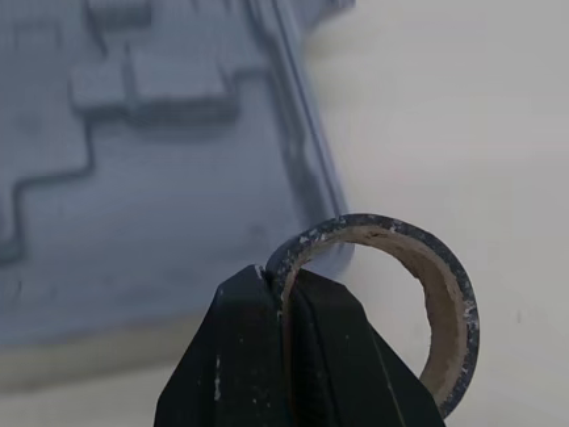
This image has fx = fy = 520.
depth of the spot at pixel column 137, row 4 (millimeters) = 172
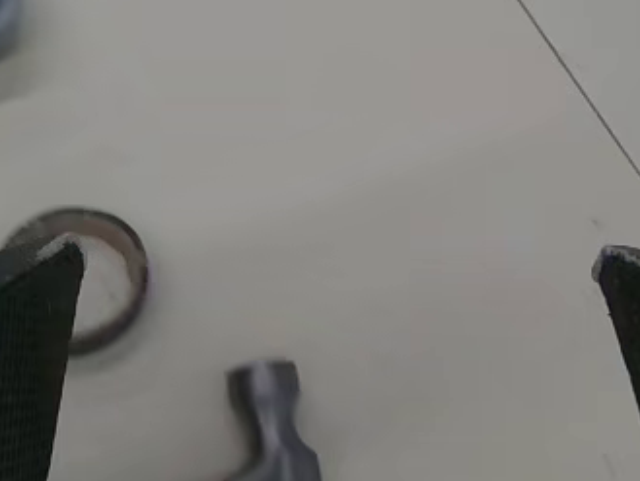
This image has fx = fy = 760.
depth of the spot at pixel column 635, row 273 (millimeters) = 94
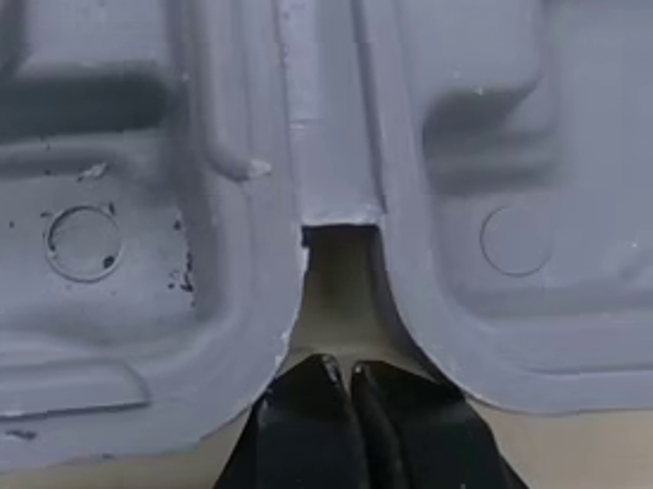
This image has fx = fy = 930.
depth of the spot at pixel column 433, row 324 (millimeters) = 87
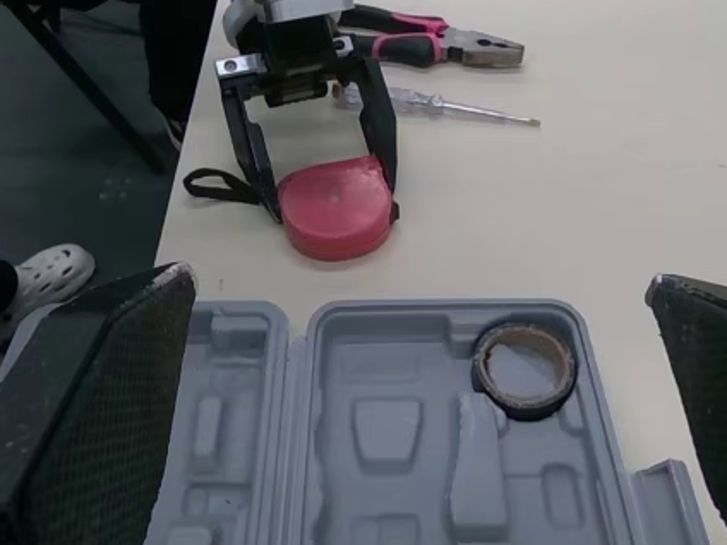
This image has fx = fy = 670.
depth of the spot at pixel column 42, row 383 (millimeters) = 65
